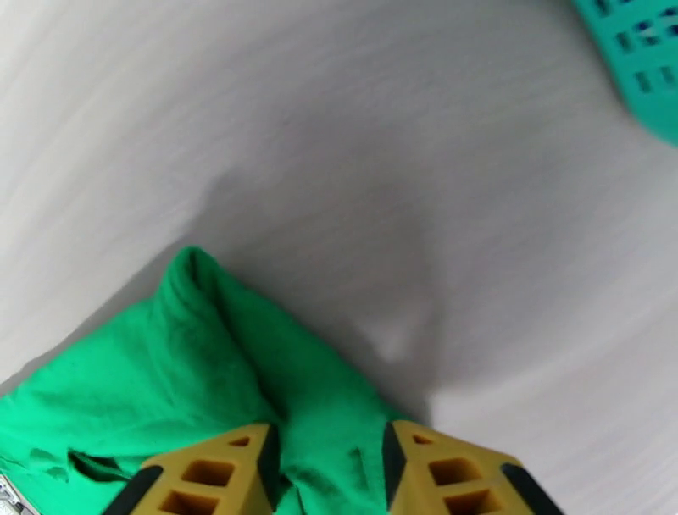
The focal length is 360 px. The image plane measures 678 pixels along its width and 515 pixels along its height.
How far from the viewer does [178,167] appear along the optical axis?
0.303 ft

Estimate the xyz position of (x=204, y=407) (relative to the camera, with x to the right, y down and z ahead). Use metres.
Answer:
(-0.040, 0.044, 0.095)

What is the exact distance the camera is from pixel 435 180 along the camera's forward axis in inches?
3.34

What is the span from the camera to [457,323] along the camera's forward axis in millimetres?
94

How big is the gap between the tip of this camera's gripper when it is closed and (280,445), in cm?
2.7

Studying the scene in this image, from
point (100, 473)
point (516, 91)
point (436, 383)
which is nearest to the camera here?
point (516, 91)

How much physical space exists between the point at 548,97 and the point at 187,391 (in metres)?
0.133

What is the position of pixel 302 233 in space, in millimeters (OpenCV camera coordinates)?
(-9, -7, 93)

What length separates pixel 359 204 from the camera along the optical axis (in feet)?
0.292

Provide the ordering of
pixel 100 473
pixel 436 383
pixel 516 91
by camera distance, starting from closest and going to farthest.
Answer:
pixel 516 91
pixel 436 383
pixel 100 473

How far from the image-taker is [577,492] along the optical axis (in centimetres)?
10.9

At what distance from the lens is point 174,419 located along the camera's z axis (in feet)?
0.344

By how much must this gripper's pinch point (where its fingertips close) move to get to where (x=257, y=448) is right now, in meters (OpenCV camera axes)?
(-0.021, -0.006, -0.018)

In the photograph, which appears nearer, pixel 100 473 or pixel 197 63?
pixel 197 63

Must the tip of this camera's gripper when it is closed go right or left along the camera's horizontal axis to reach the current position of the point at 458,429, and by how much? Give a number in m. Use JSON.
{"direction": "right", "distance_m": 0.038}

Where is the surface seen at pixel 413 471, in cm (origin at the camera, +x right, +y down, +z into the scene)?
(1.6, 4.4, 6.3)

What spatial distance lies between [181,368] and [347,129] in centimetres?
8.1

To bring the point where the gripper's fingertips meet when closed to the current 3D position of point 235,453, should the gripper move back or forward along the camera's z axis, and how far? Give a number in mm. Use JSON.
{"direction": "back", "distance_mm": 21}

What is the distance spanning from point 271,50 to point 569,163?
0.086m

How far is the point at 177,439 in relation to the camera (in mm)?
106

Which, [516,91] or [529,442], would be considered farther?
[529,442]

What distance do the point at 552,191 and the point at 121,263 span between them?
13.4 centimetres

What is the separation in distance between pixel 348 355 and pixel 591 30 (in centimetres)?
12.0

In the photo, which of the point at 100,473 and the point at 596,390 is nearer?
the point at 596,390

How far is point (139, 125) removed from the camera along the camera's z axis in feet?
0.297

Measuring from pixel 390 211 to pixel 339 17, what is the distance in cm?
5.4

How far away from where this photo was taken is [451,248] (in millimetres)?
89
